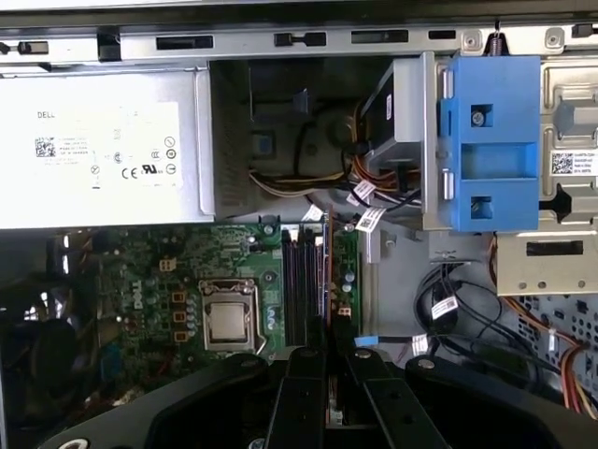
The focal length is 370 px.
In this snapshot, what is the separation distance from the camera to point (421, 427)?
7.6 cm

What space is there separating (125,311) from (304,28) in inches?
11.46

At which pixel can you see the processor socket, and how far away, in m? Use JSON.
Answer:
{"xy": [229, 323], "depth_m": 0.336}

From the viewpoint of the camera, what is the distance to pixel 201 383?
9.8 centimetres

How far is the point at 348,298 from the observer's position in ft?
1.11

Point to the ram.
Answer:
(327, 271)

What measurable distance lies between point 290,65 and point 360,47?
0.04 metres

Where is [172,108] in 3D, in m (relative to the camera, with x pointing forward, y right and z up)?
(0.186, -0.064, 0.061)

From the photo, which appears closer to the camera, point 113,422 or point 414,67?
point 113,422

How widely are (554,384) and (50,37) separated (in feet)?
1.30

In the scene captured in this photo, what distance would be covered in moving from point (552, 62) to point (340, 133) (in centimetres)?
18.1

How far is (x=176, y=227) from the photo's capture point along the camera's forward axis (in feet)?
1.10

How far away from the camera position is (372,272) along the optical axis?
349 millimetres

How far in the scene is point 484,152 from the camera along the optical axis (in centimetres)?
17.9

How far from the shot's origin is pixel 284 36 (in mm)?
173

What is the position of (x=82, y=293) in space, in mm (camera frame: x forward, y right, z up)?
(273, -162, -48)

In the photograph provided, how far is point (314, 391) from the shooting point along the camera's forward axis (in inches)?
3.58

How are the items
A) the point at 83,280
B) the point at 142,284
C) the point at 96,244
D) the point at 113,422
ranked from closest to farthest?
1. the point at 113,422
2. the point at 83,280
3. the point at 96,244
4. the point at 142,284

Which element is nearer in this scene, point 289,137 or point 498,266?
point 498,266
